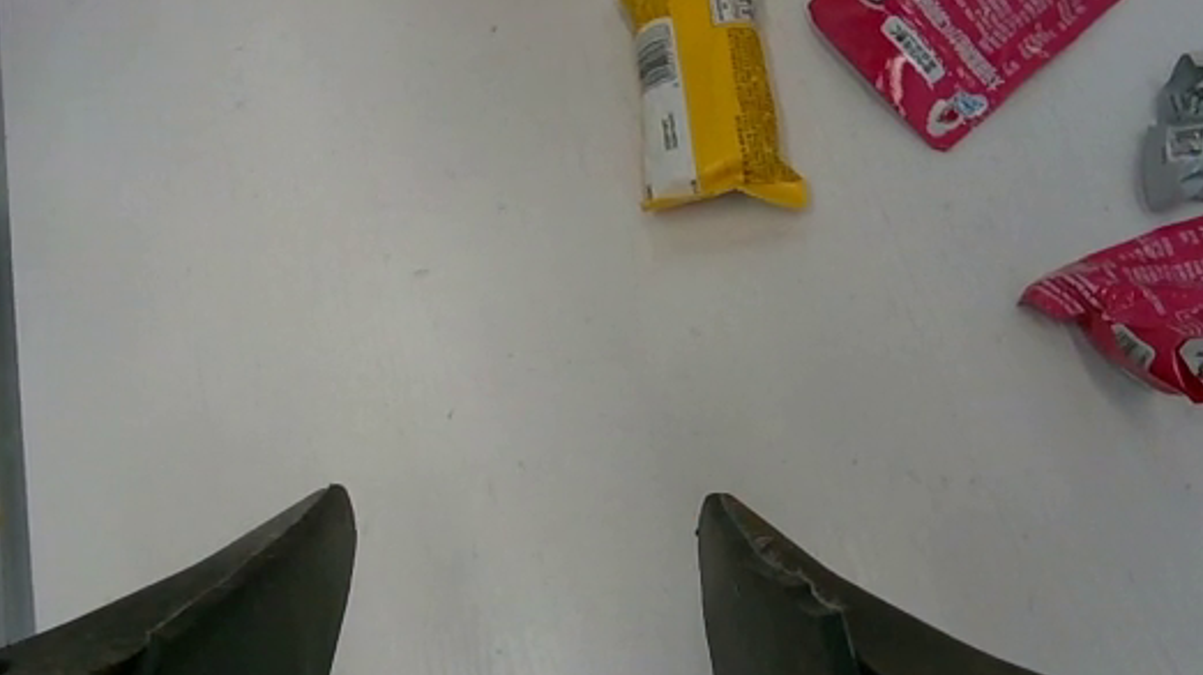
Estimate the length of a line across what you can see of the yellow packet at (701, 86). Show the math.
True size ~ 5.3 cm
Edges: (640, 94), (770, 78)
Size in the image = sqrt((770 - 640)**2 + (94 - 78)**2) = 131 px
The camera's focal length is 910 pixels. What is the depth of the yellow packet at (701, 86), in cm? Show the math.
Depth = focal length * true size / size in the image = 910 * 5.3 / 131 = 36.8 cm
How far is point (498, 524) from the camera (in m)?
0.353
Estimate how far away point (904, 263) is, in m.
0.346
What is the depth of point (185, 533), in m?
0.382
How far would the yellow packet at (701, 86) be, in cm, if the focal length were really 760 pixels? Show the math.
Depth = focal length * true size / size in the image = 760 * 5.3 / 131 = 30.7 cm
